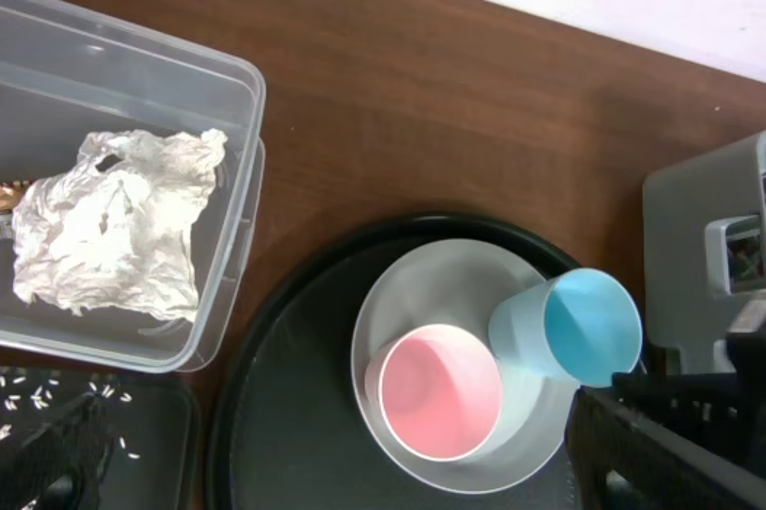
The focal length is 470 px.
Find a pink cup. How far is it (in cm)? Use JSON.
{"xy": [433, 385], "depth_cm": 29.0}
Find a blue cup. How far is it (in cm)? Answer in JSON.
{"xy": [566, 327], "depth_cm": 36.0}
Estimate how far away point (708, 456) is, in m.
0.066
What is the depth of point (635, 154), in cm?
46.8
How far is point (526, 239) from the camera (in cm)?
39.0
